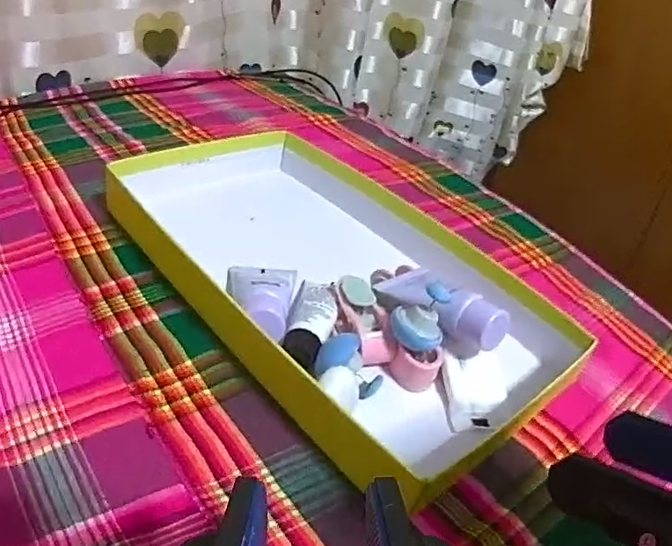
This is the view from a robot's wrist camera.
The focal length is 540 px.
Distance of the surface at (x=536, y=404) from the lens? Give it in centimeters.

23.5cm

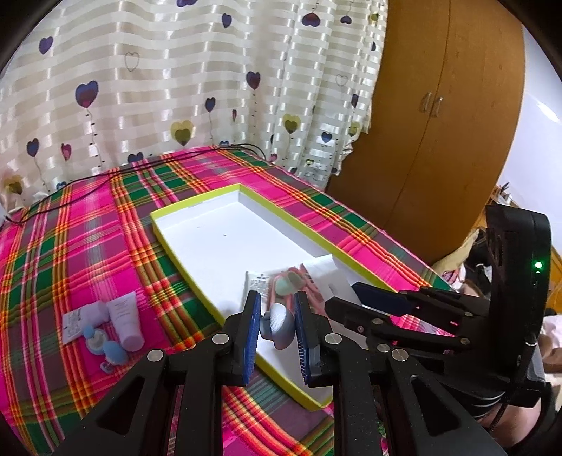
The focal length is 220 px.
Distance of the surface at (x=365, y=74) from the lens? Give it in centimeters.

66.3cm

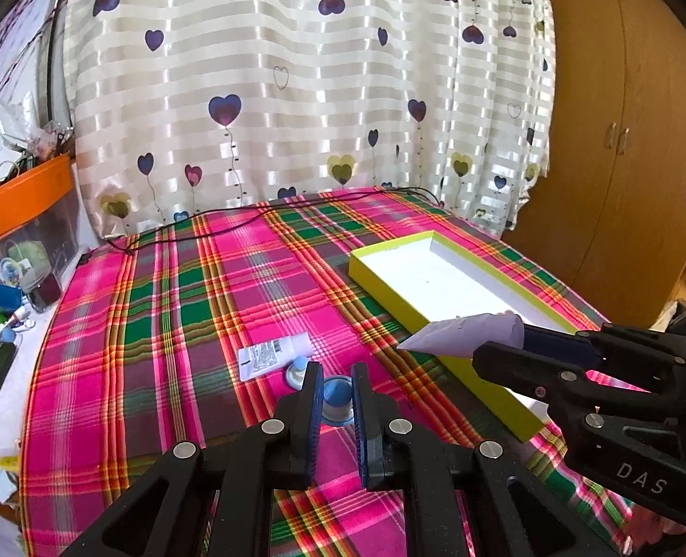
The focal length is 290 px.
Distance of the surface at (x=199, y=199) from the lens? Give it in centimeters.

55.2cm

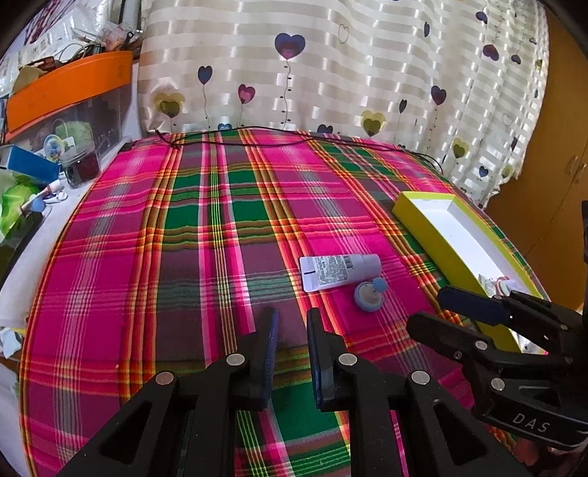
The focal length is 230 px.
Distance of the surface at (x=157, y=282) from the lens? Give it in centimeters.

17.2cm

